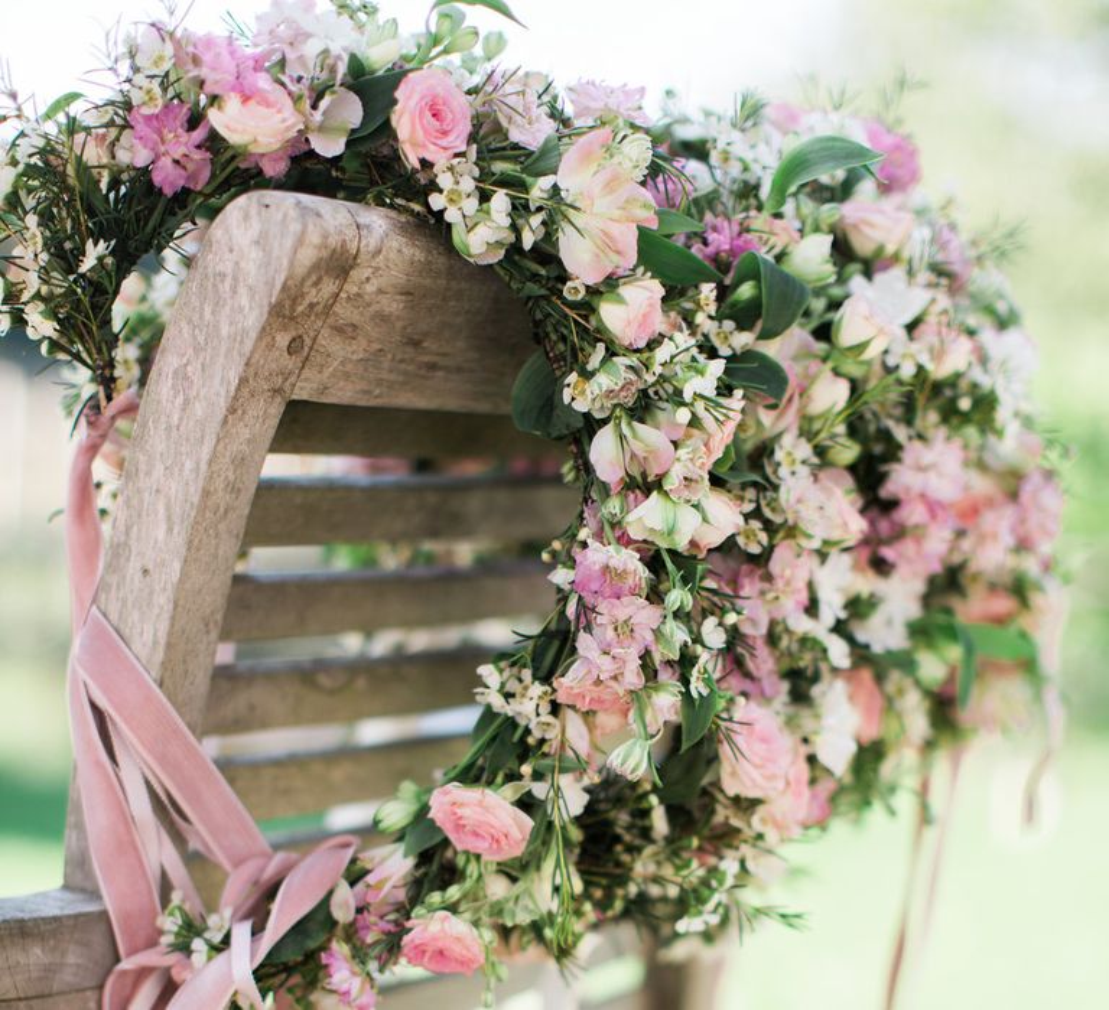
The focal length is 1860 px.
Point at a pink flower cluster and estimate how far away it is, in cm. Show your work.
Pixel: (610, 631)
Opposite edges: (599, 710), (618, 547)
Size in pixels = sqrt((618 - 599)**2 + (710 - 547)**2) = 164 px
Actual size ~ 7.6 cm
Depth = focal length * actual size / size in pixels = 1860 * 7.6 / 164 = 86.2 cm
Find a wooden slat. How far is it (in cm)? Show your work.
Pixel: (406, 508)
Opposite edges: (250, 511), (576, 505)
Size in pixels = sqrt((576 - 250)**2 + (511 - 505)**2) = 326 px
Actual size ~ 21.1 cm
Depth = focal length * actual size / size in pixels = 1860 * 21.1 / 326 = 120.4 cm
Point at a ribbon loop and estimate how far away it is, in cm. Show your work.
Pixel: (182, 787)
Opposite edges: (87, 419), (225, 1003)
Size in pixels = sqrt((225 - 87)**2 + (1003 - 419)**2) = 600 px
Actual size ~ 29.6 cm
Depth = focal length * actual size / size in pixels = 1860 * 29.6 / 600 = 91.8 cm
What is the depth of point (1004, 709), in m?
1.26
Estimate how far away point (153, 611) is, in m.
0.89
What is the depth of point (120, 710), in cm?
89.7
